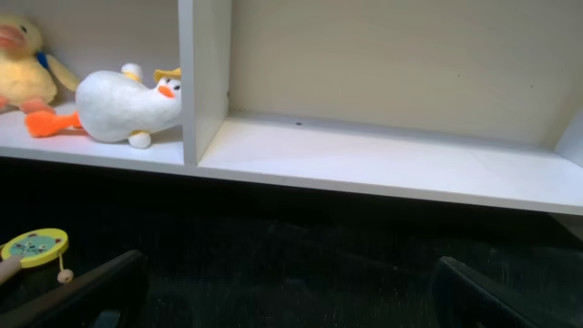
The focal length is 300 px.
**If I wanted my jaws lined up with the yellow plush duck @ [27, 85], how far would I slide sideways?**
That's 0.314m left.

